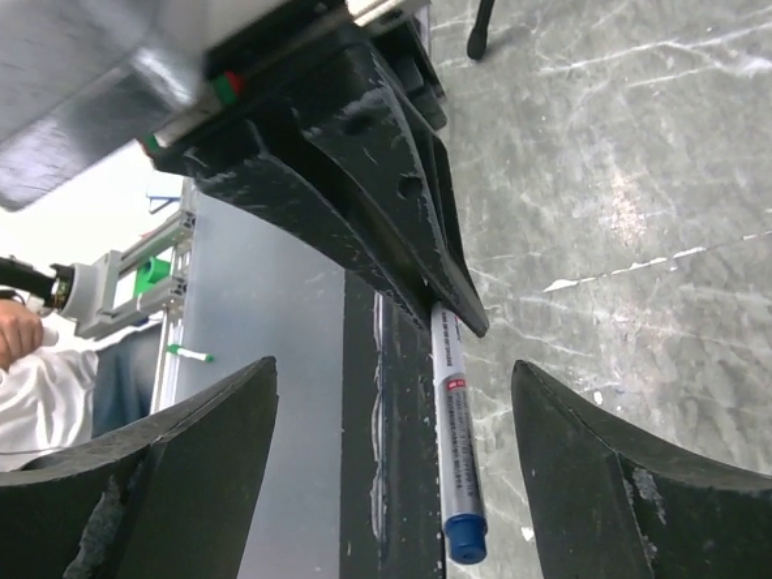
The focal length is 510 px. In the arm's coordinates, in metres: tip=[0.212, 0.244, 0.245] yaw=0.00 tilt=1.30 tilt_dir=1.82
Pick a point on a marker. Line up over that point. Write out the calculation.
Marker: pixel (453, 444)
Spot straight below the gripper: (429, 382)
Error right in the picture ~ 0.018 m
Error up in the picture ~ -0.020 m
Picture right, in the arm's axes = (cos(yaw), sin(yaw)) = (cos(0.00), sin(0.00)) = (1.000, 0.000)
Picture up, in the arm's axes = (-sin(yaw), cos(yaw)) = (0.000, 1.000)
Move = error right * picture right + error up * picture up = 0.018 * (1.000, 0.000) + (-0.020) * (0.000, 1.000) = (0.018, -0.020) m
Goal = tip + move = (0.212, 0.244) + (0.018, -0.020) = (0.230, 0.224) m
Length of the move = sqrt(0.018**2 + (-0.020)**2) = 0.027 m
Lined up to begin with (within 0.02 m)? 0.027 >= 0.02, so no
